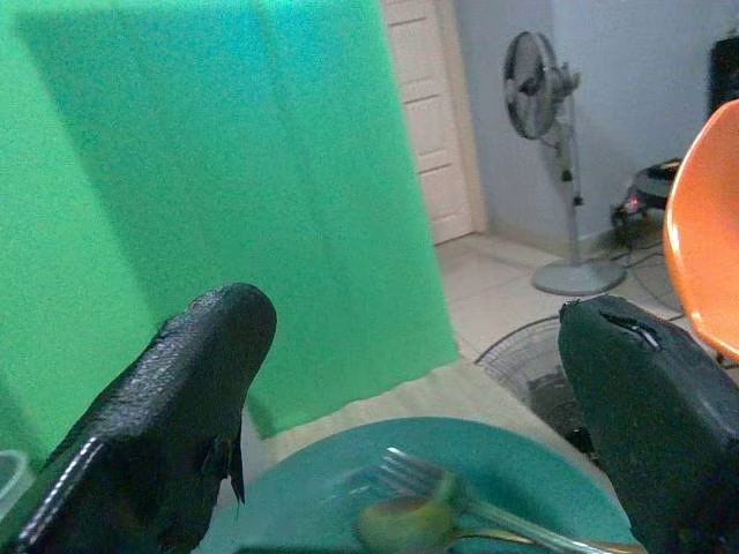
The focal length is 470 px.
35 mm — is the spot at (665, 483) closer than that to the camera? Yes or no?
No.
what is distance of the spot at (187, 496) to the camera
I'd say 6.8 cm.
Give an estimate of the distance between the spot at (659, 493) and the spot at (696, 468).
Around 0.9 cm, point to point.
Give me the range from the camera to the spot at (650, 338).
Approximately 7.4 cm.
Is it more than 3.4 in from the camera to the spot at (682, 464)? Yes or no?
No.
